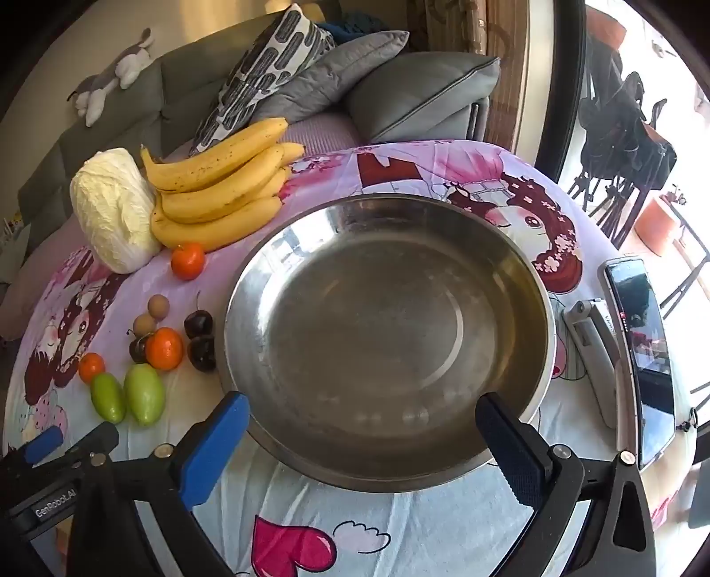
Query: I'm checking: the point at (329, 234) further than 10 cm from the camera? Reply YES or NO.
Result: YES
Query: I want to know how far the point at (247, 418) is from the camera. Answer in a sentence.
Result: That's 10.2 cm.
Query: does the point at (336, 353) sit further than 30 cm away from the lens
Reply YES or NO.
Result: NO
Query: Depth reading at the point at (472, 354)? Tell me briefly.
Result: Estimated at 17.8 cm.
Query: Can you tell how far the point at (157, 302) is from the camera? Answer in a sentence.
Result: It's about 21.4 cm away.
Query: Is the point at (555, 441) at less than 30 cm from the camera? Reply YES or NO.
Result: YES
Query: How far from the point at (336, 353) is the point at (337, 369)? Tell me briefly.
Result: Just about 1.2 cm.
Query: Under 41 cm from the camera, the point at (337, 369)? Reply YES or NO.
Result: YES
